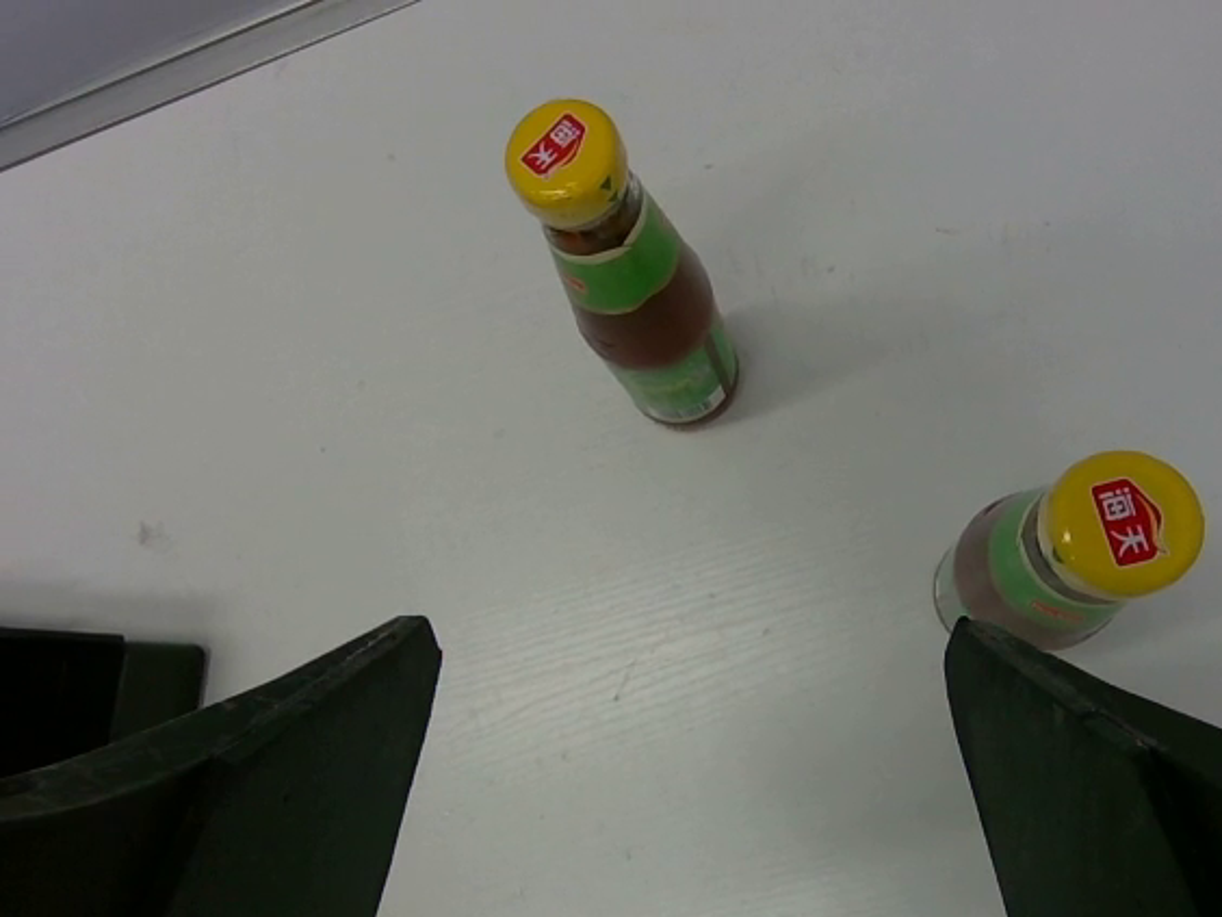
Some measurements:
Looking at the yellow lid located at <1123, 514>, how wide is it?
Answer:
Looks like 3.2 cm.
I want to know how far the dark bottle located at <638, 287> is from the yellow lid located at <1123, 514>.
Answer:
16.2 cm or so.
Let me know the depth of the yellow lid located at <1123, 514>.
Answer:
Close to 18.6 cm.
